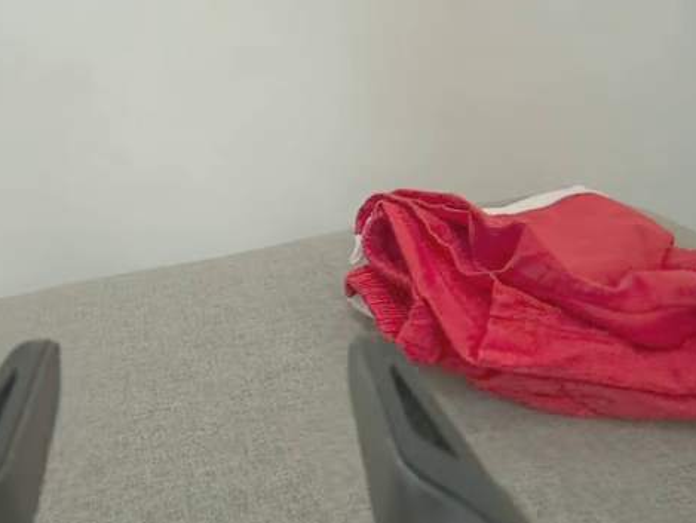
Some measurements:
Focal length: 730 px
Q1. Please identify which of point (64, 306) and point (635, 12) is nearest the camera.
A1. Point (64, 306).

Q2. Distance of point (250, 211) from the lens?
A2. 0.581m.

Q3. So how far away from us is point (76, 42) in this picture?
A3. 0.501m.

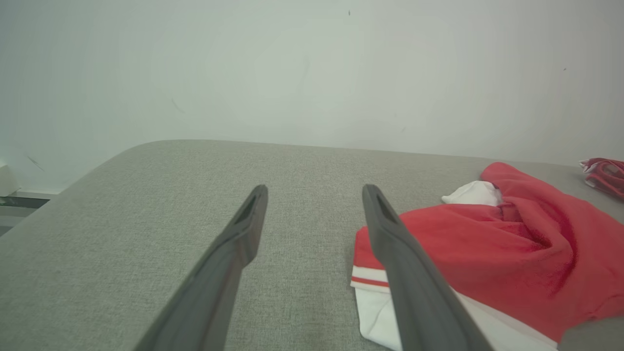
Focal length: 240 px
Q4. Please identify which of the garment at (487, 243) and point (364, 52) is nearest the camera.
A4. The garment at (487, 243).

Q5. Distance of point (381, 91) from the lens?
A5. 0.569m.

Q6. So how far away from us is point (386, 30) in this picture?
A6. 0.508m.

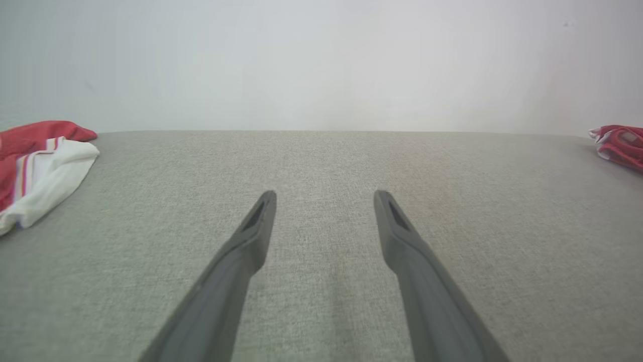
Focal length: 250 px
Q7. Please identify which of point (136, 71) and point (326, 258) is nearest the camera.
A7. Point (326, 258).

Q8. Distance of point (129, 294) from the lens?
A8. 0.139m.

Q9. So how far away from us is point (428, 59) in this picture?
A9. 0.492m.

